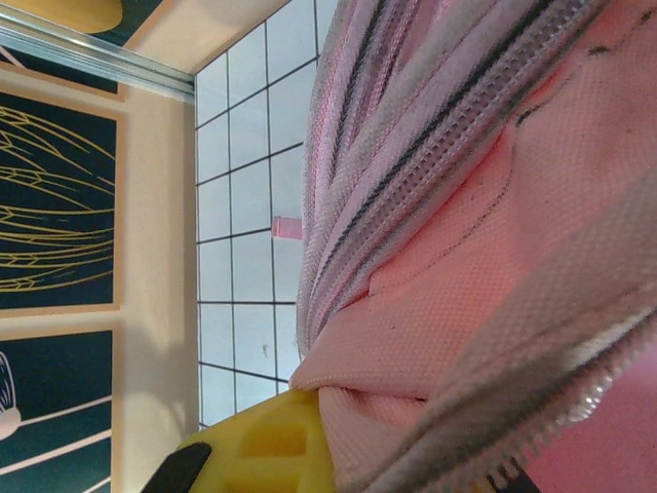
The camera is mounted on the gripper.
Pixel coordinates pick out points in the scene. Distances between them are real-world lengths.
What's the length of the vector from the spot at pixel <111, 402> to the spot at pixel <238, 86>?
0.539 m
What's the length of the vector from the spot at pixel <92, 364> to the spot at pixel <264, 152>?
0.429 m
What's the length of the vector from the spot at pixel <108, 306> to the spot at pixel <238, 316>?
0.233 m
From the camera, how far is the spot at pixel <238, 316>?
0.599 m
Distance of the spot at pixel <108, 306> from the lens?
0.655 m
distance camera the spot at pixel <46, 174>
0.607 m
Please tell me the depth of the spot at pixel <264, 152> as seen from the camera.
0.566 m
